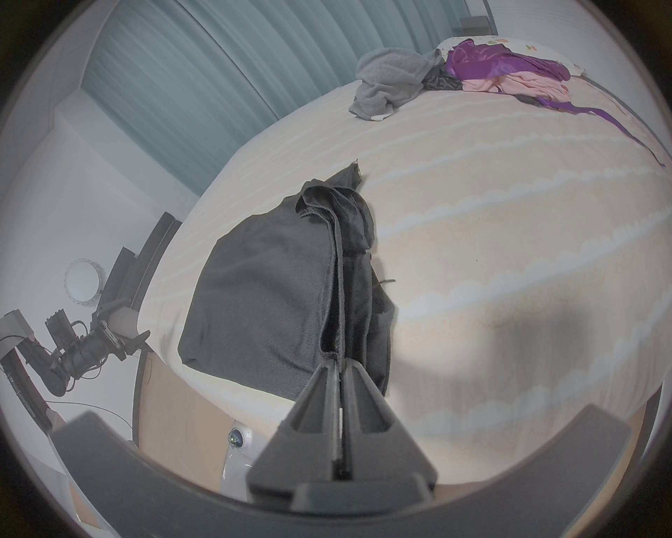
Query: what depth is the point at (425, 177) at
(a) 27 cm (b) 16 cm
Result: b
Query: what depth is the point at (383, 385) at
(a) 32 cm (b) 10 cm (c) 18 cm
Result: b
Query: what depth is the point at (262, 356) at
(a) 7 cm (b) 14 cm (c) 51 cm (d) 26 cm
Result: b
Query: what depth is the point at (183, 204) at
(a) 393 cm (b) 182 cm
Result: b
